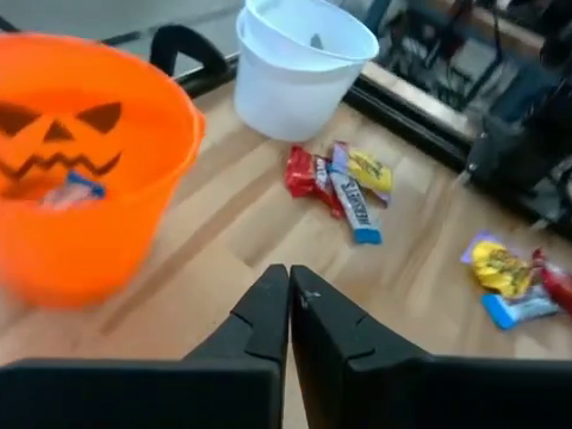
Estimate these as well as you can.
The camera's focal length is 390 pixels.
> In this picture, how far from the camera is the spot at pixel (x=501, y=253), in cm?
about 41.3 centimeters
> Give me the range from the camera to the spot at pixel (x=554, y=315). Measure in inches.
about 16.0 inches
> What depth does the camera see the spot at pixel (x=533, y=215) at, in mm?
about 501 millimeters
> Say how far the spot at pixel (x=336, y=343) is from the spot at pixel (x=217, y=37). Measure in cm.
about 278.1 centimeters
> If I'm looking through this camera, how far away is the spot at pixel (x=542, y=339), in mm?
about 377 millimeters
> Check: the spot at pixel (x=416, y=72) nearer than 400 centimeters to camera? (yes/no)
yes
